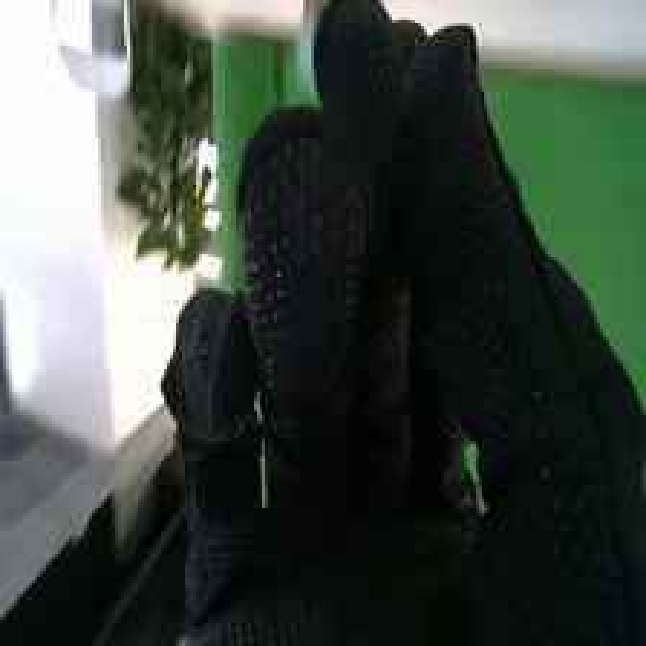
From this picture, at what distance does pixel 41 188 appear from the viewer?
96.62 inches

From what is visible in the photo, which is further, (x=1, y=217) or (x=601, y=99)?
(x=1, y=217)

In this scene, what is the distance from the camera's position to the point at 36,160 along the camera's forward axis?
242.2 cm

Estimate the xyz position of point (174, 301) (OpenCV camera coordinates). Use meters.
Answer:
(-1.390, -0.099, 2.976)

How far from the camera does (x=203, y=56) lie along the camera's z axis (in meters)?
2.505

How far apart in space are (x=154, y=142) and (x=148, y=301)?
30.01 inches

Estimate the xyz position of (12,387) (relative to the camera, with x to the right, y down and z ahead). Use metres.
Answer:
(-2.719, 0.329, 2.808)

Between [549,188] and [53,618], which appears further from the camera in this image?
[53,618]

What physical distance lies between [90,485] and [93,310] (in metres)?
0.852

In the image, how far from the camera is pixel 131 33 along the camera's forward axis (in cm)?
230.0

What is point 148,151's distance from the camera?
252.0cm

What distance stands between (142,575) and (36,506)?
85.1 cm

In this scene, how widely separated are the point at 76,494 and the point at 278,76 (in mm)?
2715

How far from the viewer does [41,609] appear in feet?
7.434

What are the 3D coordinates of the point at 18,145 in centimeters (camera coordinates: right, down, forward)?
(-230.4, -73.9, 242.6)

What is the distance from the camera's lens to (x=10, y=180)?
2483mm

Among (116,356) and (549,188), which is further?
(116,356)

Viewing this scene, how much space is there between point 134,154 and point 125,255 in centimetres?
45.3

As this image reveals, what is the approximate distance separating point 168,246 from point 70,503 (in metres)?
1.393

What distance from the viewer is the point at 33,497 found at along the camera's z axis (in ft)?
8.485

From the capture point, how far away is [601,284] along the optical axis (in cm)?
95.9
